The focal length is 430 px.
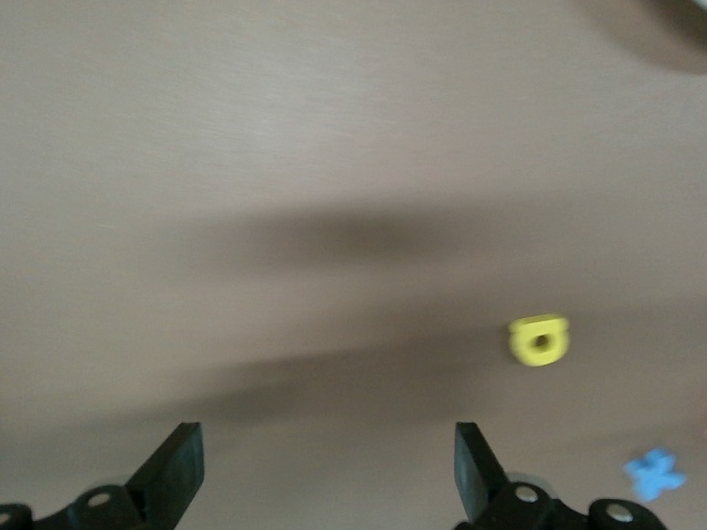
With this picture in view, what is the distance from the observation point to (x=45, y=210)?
0.639 feet

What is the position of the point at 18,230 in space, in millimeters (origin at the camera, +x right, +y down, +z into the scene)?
(-157, -18, 196)

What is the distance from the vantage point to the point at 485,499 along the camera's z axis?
114 millimetres

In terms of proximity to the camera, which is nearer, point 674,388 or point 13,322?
point 13,322

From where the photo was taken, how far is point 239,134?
0.631 feet

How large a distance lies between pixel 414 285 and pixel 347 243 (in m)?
0.040

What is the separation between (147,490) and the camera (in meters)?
0.113

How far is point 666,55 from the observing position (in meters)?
0.196

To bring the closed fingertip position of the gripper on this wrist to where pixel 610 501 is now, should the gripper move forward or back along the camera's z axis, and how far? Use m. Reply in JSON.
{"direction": "back", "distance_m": 0.064}

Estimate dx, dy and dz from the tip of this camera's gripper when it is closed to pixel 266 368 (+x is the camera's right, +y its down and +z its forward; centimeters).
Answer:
(-3.6, -1.2, 5.5)

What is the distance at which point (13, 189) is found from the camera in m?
0.192

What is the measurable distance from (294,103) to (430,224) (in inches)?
3.31

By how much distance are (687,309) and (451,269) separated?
0.436 ft

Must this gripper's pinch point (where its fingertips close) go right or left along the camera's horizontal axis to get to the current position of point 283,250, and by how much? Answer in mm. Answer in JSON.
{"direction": "left", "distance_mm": 25}

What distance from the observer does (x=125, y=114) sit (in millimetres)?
187

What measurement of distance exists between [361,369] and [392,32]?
0.161 m

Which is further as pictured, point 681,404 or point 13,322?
point 681,404

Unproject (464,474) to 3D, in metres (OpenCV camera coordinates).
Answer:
(0.034, 0.065, 0.135)

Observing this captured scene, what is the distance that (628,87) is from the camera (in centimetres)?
19.8

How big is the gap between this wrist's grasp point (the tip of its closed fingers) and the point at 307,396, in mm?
63

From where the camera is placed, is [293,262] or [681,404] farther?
[681,404]

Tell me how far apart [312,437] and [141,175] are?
6.19 inches

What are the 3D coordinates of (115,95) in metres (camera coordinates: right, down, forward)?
(-0.106, -0.076, 0.185)

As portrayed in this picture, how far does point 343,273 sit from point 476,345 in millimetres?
80

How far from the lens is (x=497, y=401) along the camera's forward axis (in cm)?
23.3
